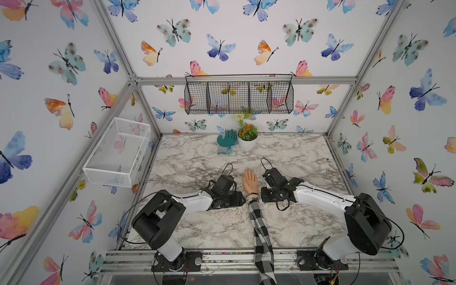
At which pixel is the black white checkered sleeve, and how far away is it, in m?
(263, 257), 0.710 m
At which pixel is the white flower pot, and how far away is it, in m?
(245, 145), 1.098 m
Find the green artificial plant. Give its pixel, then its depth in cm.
(248, 132), 100.1 cm
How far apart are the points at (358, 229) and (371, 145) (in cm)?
62.1
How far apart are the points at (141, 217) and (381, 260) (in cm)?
96.9
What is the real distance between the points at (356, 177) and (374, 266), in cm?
43.5
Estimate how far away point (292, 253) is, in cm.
78.5
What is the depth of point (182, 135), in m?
1.247
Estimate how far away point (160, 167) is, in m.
1.065
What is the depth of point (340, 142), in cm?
115.8
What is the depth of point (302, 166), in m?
1.069
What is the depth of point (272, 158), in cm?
111.0
